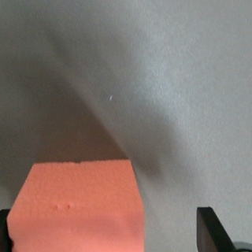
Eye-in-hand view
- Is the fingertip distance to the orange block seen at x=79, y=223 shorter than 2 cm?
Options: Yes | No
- No
